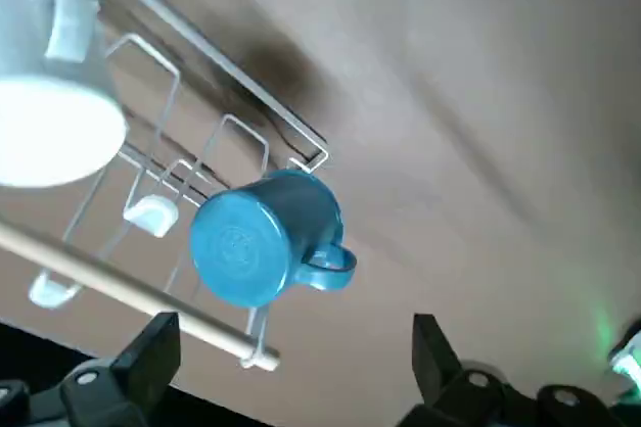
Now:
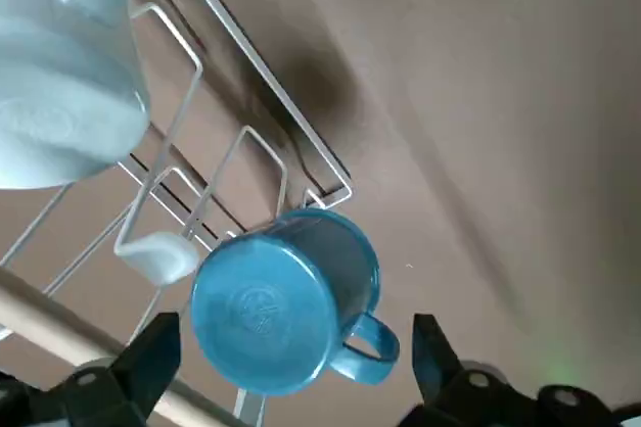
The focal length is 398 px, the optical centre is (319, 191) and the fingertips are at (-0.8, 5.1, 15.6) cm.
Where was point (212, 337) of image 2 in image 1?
[207, 271]
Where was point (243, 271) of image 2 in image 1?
[218, 218]
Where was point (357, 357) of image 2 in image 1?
[319, 270]
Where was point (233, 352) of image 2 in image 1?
[223, 279]
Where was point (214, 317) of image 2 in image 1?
[205, 254]
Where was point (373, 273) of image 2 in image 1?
[335, 215]
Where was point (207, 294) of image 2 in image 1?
[198, 238]
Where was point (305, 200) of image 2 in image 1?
[288, 166]
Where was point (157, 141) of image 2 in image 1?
[150, 132]
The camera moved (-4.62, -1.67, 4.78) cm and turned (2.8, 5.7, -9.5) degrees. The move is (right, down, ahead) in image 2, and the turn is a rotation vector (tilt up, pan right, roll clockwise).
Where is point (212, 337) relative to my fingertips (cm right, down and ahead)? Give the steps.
Match in image 1: (207, 271)
Lens distortion: small
With the camera's turn undone = (207, 271) rotated by (-2.8, -5.7, 9.5) degrees = (148, 271)
Parallax in y = 271 - 337 = -66 px
Pixels from centre = 271 - 191 = 80 px
Depth = (focal length × move down - pixels from centre × move ahead) / parallax = (398 × (-1.67) - 80 × 4.78) / (-66) = (-664.66 - 382.4) / (-66) = -1047.06 / (-66) = 15.9 cm
Right of the camera = (x - centre x) × depth / focal length = (212 - 319) × 15.9 / 398 = -4.3 cm
Down from the camera = (y - centre y) × depth / focal length = (337 - 191) × 15.9 / 398 = 5.8 cm
From the fingertips = (right, down, depth) - fingertips = (-4.3, 5.8, 15.9) - (-0.8, 5.1, 15.6) = (-3.5, 0.7, 0.3) cm
Between the fingers? maybe
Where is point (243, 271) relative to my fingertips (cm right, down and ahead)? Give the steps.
Match in image 1: (218, 218)
Lens distortion: small
With the camera's turn undone = (218, 218) rotated by (-2.8, -5.7, 9.5) degrees = (169, 218)
Parallax in x = 169 - 243 = -74 px
Pixels from centre = 169 - 319 = -150 px
Depth = (focal length × move right - pixels from centre × move ahead) / parallax = (398 × (-4.62) - (-150) × 4.78) / (-74) = (-1838.76 - (-717)) / (-74) = -1121.76 / (-74) = 15.2 cm
Right of the camera = (x - centre x) × depth / focal length = (243 - 319) × 15.2 / 398 = -2.9 cm
Down from the camera = (y - centre y) × depth / focal length = (271 - 191) × 15.2 / 398 = 3.1 cm
From the fingertips = (right, down, depth) - fingertips = (-2.9, 3.1, 15.2) - (-0.8, 5.1, 15.6) = (-2.1, -2.0, -0.4) cm
Between the fingers? no
